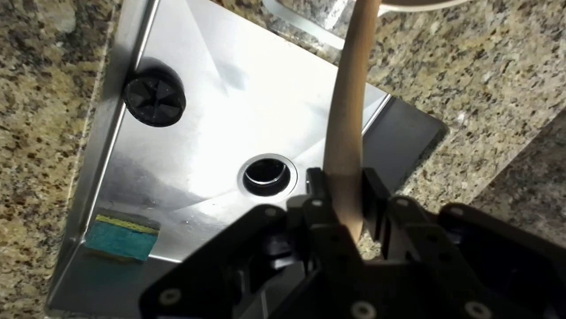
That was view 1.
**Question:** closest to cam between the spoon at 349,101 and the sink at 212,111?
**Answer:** spoon

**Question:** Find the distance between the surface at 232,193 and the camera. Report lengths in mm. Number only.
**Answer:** 623

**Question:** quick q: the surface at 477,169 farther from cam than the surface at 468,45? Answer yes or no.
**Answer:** yes

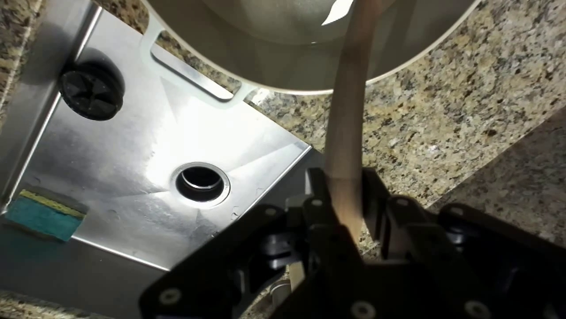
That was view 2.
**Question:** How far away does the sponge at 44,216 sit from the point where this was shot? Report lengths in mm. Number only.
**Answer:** 610

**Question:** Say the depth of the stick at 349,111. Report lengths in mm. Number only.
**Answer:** 169

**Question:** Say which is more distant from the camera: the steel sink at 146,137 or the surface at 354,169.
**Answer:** steel sink at 146,137

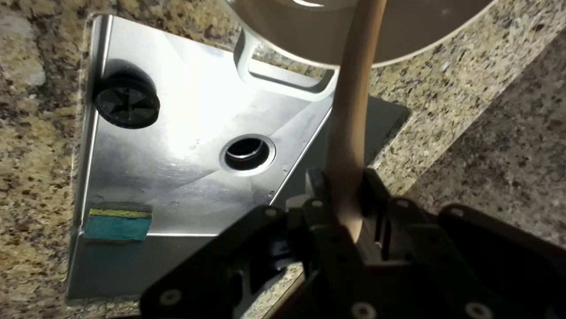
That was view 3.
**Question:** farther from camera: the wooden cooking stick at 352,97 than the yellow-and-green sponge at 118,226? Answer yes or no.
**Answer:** no

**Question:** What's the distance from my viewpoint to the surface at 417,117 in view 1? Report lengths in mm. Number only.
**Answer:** 469

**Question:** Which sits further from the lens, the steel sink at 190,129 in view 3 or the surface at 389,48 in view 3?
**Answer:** steel sink at 190,129 in view 3

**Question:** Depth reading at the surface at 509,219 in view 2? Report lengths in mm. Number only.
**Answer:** 390

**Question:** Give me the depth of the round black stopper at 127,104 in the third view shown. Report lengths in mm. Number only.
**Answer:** 469

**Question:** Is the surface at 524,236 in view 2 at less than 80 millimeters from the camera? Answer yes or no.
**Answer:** no

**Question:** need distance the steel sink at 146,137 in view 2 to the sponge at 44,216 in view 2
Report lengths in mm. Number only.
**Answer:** 263

